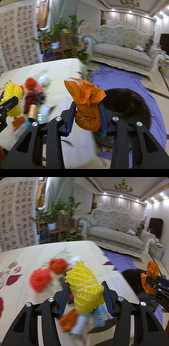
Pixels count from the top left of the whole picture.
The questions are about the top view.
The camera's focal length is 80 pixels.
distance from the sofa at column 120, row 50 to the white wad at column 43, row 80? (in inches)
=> 59.4 inches
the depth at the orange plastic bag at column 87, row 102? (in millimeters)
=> 99 millimeters
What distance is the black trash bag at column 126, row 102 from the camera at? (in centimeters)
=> 35.5 centimeters
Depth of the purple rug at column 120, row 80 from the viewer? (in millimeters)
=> 1300 millimeters
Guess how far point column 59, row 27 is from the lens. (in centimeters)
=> 113.3 centimeters
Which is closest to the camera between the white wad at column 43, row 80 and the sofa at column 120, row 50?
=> The white wad
